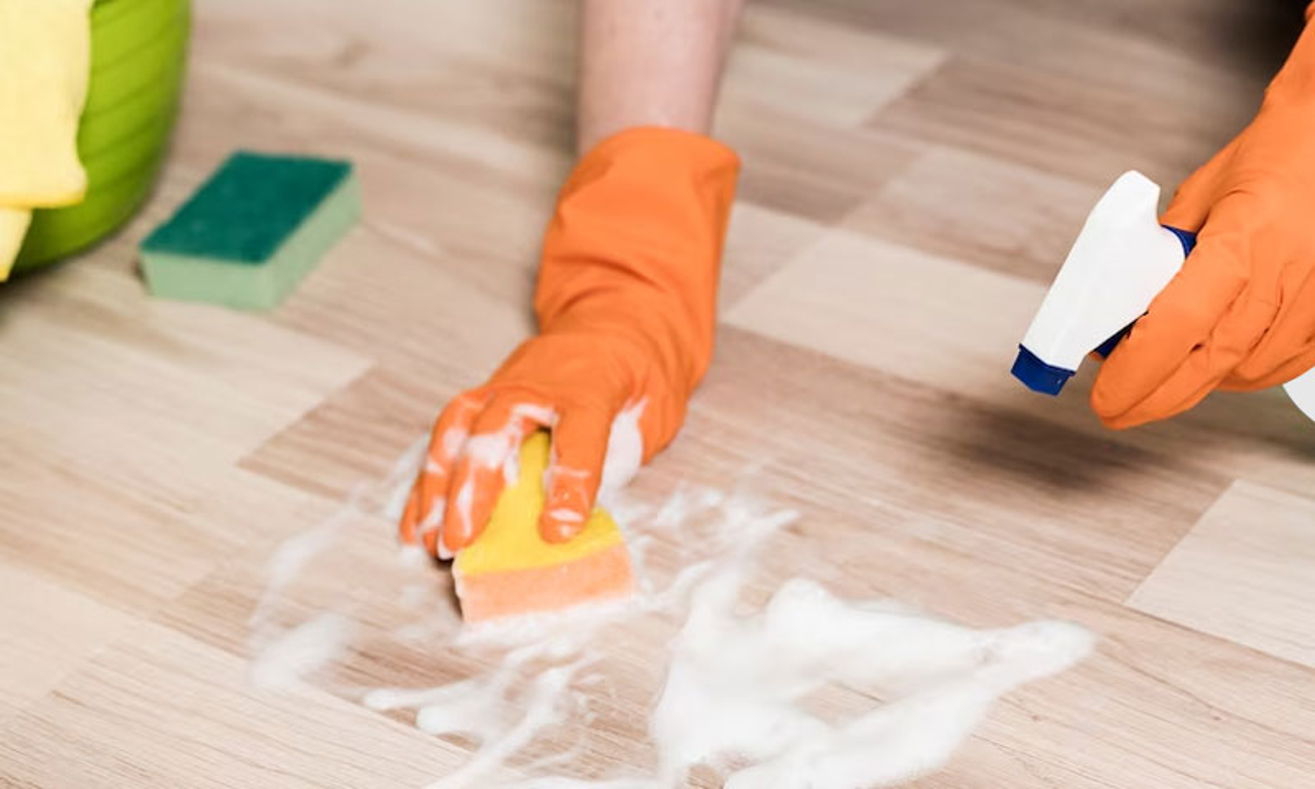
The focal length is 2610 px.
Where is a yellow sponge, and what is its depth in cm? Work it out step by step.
Location: (536, 559)
Endpoints: (452, 564), (625, 544)
Size in the image = √((625 - 452)² + (564 - 544)²) = 174 px
Actual size ≈ 7.2 cm
Depth = focal length · actual size / size in the image = 2610 · 7.2 / 174 = 108.0 cm
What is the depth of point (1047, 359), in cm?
99.9
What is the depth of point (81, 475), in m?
1.160
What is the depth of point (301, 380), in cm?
122.9
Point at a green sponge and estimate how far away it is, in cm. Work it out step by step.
Location: (252, 230)
Endpoints: (147, 283), (354, 178)
Size in the image = √((354 - 147)² + (283 - 178)²) = 232 px
Actual size ≈ 11.5 cm
Depth = focal length · actual size / size in the image = 2610 · 11.5 / 232 = 129.4 cm
